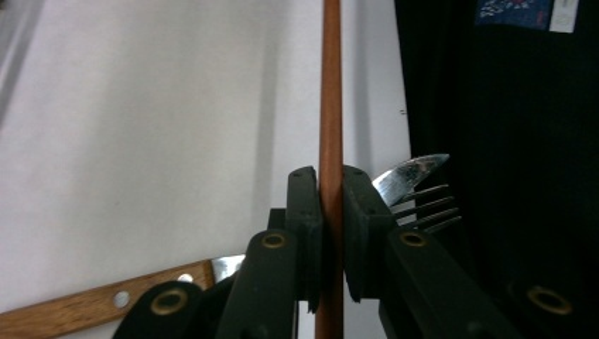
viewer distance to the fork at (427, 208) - 13 cm
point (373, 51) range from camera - 17 cm
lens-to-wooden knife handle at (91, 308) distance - 12 cm
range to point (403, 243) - 7 cm
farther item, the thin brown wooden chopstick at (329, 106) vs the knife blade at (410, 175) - the knife blade
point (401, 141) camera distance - 15 cm
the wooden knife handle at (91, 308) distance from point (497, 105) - 24 cm
